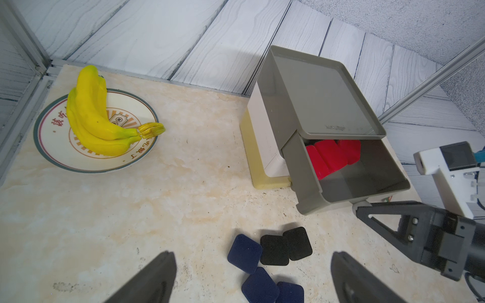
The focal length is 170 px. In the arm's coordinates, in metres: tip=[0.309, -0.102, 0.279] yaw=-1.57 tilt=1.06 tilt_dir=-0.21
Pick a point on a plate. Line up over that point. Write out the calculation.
Plate: at (52, 147)
Spot straight below the gripper: (198, 266)
Error right in the picture ~ -0.284 m
Error up in the picture ~ 0.174 m
Picture right, in the arm's axes = (cos(yaw), sin(yaw)) = (cos(-1.57), sin(-1.57)) = (0.001, -1.000)
Picture up, in the arm's axes = (-sin(yaw), cos(yaw)) = (1.000, 0.001)
Move = error right * picture right + error up * picture up = -0.284 * (0.001, -1.000) + 0.174 * (1.000, 0.001) = (0.174, 0.284) m
New position = tip + move = (0.309, -0.102) + (0.174, 0.284) = (0.483, 0.182) m
Distance to move = sqrt(0.174**2 + 0.284**2) = 0.333 m
Already lined up (within 0.02 m)? 0.333 >= 0.02, so no
